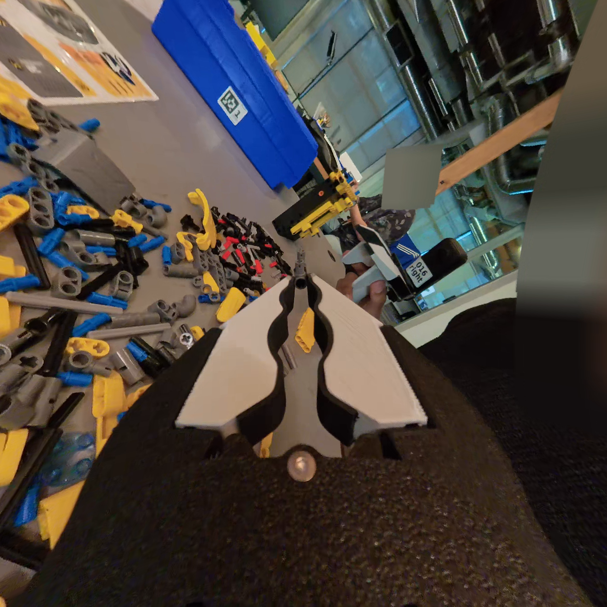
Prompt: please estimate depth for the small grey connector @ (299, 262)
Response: roughly 14.7 centimetres

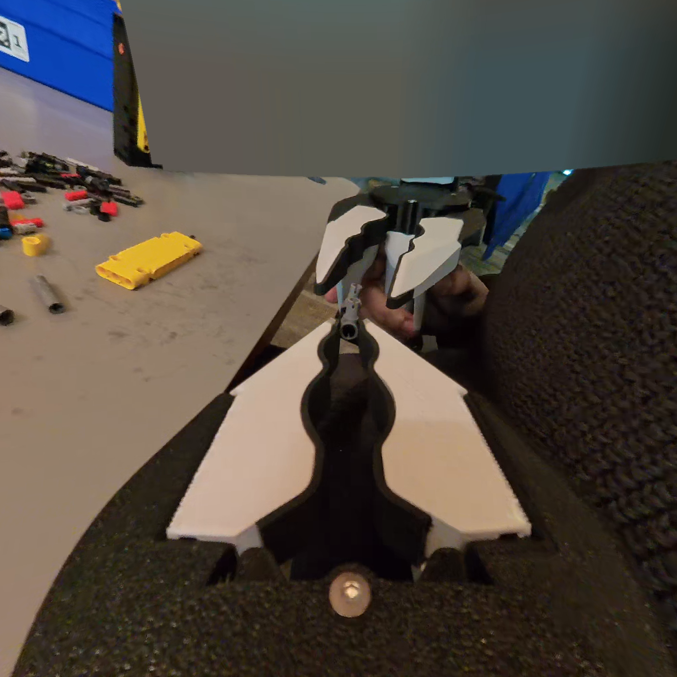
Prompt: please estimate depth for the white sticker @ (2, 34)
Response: roughly 41.0 centimetres

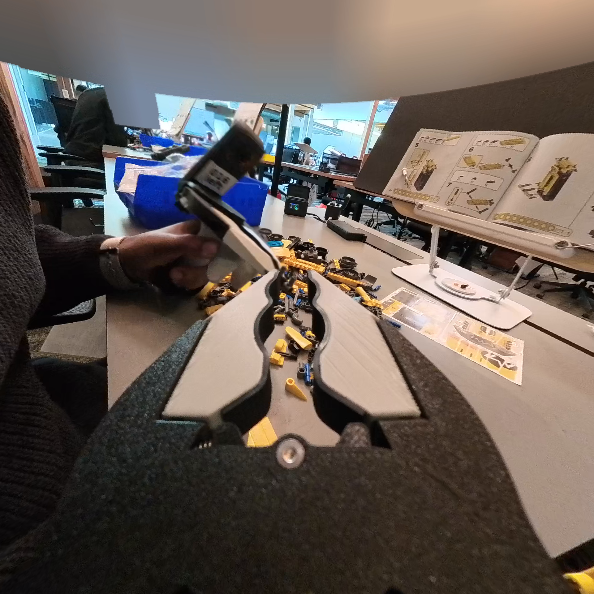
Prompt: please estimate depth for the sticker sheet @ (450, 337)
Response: roughly 34.6 centimetres

